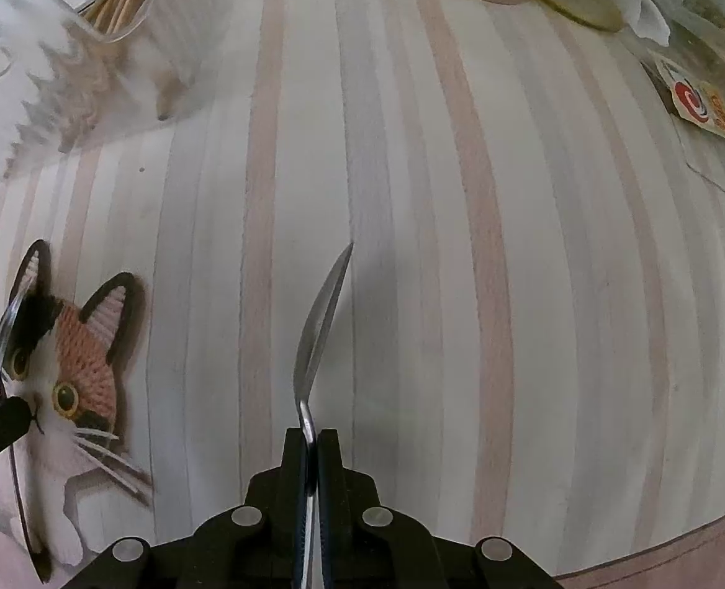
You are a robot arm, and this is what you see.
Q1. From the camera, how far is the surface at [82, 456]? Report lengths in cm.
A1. 12.1 centimetres

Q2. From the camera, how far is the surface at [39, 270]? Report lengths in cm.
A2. 13.9 centimetres

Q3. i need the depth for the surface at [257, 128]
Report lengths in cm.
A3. 15.1 centimetres

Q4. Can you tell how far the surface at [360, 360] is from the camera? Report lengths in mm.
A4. 130 millimetres

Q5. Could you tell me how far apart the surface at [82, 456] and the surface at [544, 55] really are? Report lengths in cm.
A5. 30.1 centimetres

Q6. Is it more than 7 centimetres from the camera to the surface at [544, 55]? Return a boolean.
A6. true

